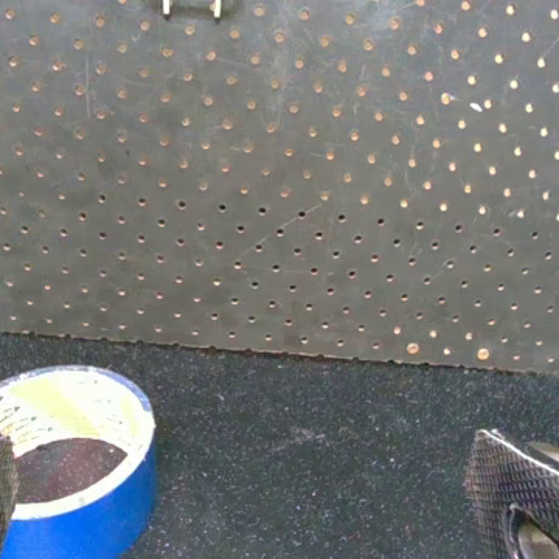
Prompt: In this wrist-cam shot, is the tape roll on the left or the right side of the fingers? Format: JSON
Response: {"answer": "left"}

Prompt: What's the remaining forward stroke to the tape roll? Answer in centimetres. Format: JSON
Response: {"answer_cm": 13.8}

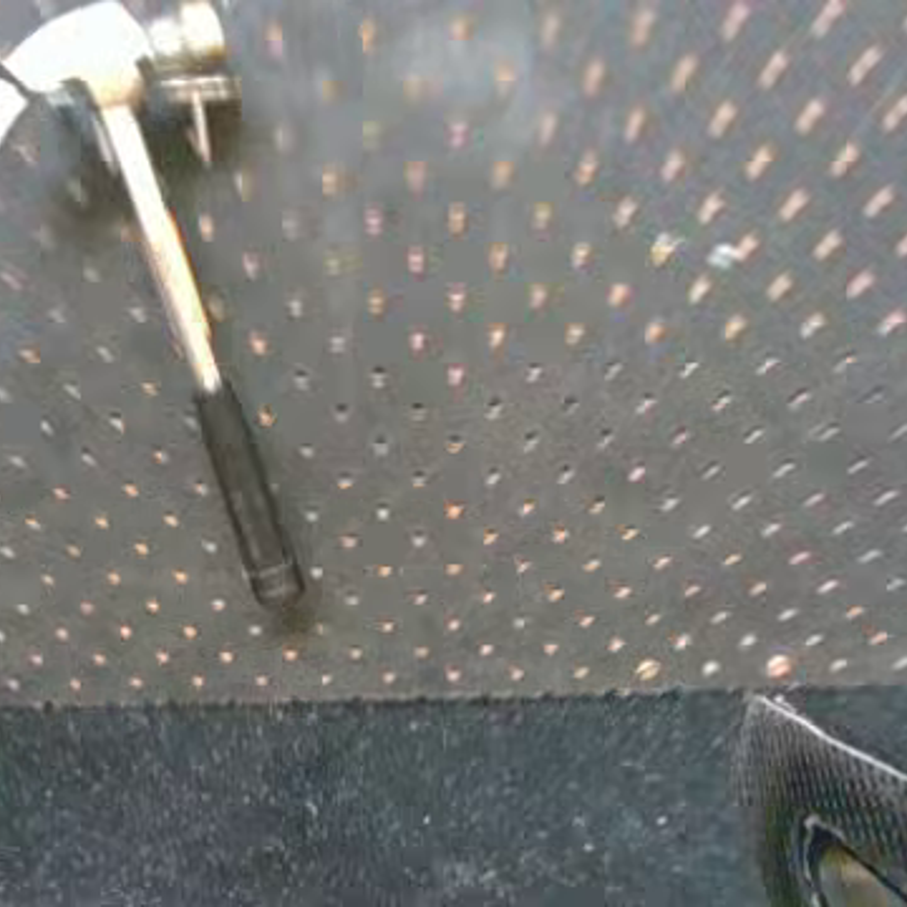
Prompt: In this wrist-cam shot, is the hammer handle on the left or the right side of the fingers? Format: JSON
Response: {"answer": "left"}

Prompt: What's the remaining forward stroke to the hammer handle? Answer in centimetres. Format: JSON
Response: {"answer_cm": 17.0}

